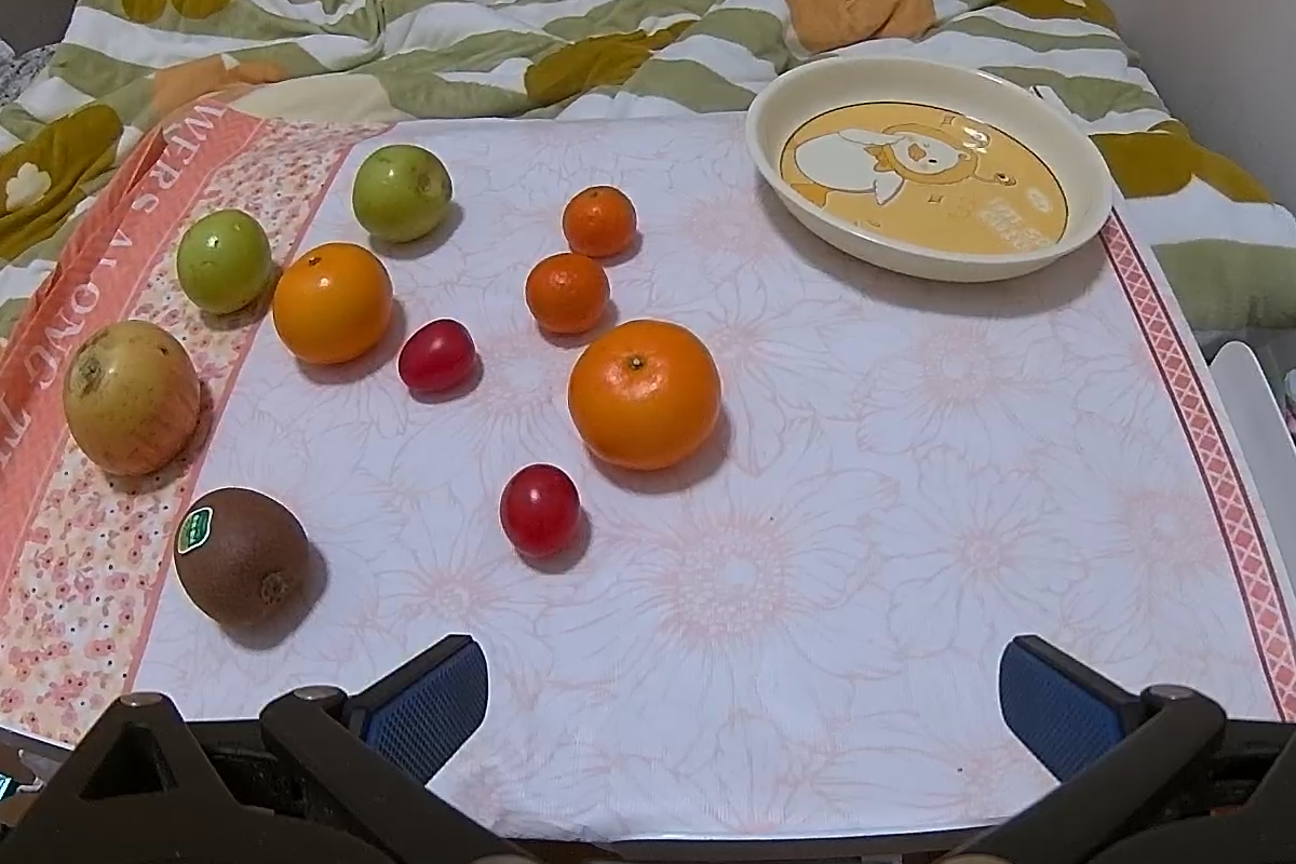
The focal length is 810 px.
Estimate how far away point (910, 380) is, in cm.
34.6
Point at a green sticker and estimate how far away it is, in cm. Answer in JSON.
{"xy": [194, 526], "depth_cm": 24.8}
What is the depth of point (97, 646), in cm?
25.7
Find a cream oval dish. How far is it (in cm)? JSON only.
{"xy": [932, 171], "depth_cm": 42.8}
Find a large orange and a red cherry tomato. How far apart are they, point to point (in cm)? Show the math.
Large orange: at (645, 390), depth ≈ 28.9 cm
Red cherry tomato: at (542, 507), depth ≈ 27.8 cm
Difference in the image plane ≈ 5.4 cm
Depth difference = 28.9 - 27.8 = 1.1 cm
Distance = √(difference in the image plane² + depth difference²) = √(5.4² + 1.1²) = 5.5 cm
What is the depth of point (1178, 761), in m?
0.070
